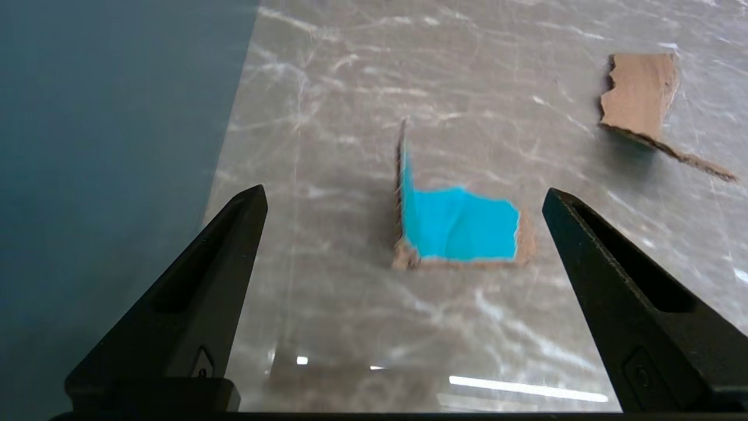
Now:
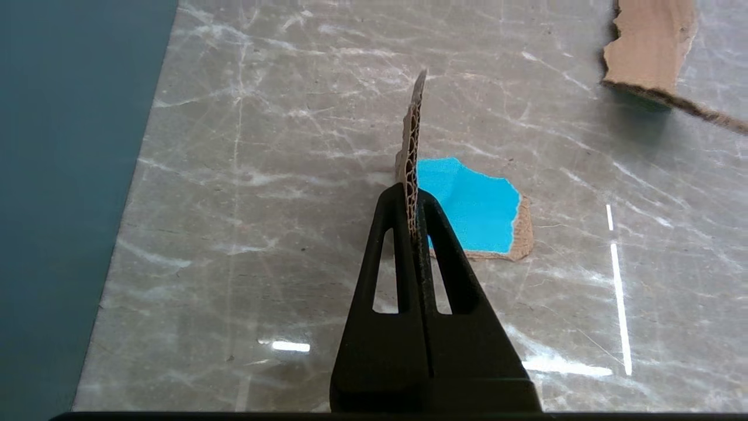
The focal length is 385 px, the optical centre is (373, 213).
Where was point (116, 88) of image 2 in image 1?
[197, 112]
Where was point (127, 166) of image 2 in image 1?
[206, 176]
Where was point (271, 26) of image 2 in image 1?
[324, 65]
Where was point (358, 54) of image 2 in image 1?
[396, 93]
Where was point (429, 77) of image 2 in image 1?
[455, 116]
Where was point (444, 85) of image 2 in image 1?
[468, 121]
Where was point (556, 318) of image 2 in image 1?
[557, 319]
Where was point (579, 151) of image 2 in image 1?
[579, 181]
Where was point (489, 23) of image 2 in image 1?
[505, 70]
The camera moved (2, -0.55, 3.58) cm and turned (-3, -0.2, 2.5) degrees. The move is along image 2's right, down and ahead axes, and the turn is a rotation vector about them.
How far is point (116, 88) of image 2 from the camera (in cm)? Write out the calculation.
Same point in image 1: (197, 112)
Lens distortion: small
Without the rotation = (197, 112) rotated by (3, 0.2, -2.5) degrees = (191, 98)
Shift in x = 191 - 116 = 75 px
Pixels from centre = 191 - 373 = -182 px
Depth = (focal length * move right - pixels from centre * move ahead) / shift = (385 * 2 - (-182) * 3.58) / 75 = (770 - (-651.56)) / 75 = 1421.56 / 75 = 19.0 cm
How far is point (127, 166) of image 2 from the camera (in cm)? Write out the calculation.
Same point in image 1: (206, 176)
Lens distortion: small
Without the rotation = (206, 176) rotated by (3, 0.2, -2.5) degrees = (205, 163)
Shift in x = 205 - 127 = 78 px
Pixels from centre = 205 - 373 = -168 px
Depth = (focal length * move right - pixels from centre * move ahead) / shift = (385 * 2 - (-168) * 3.58) / 78 = (770 - (-601.44)) / 78 = 1371.44 / 78 = 17.6 cm
